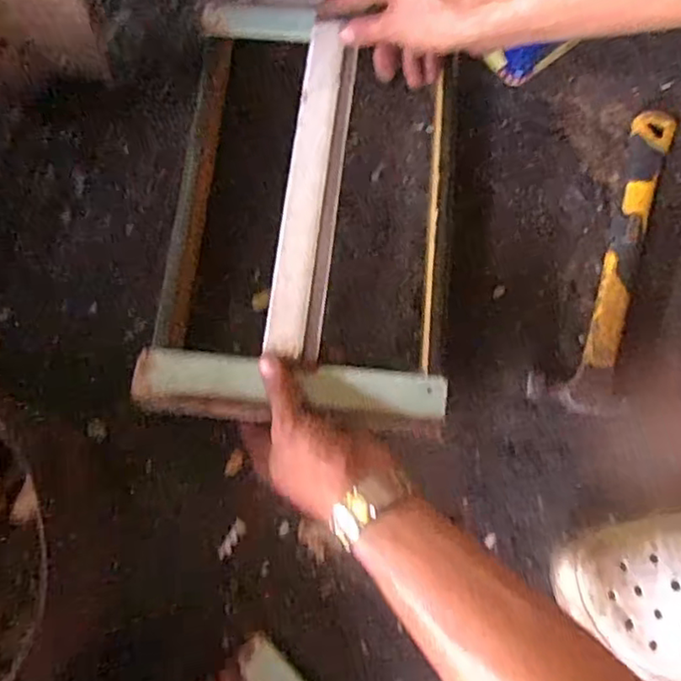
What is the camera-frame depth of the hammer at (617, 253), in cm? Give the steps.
Opposite edges: (675, 120), (559, 405)
Real size parallel to the image plane ~ 26.7 cm
Size in pixels = sqrt((675 - 559)**2 + (405 - 120)**2) = 308 px
Focal length ~ 640 px
Depth = focal length * real size / size in pixels = 640 * 26.7 / 308 = 55.5 cm
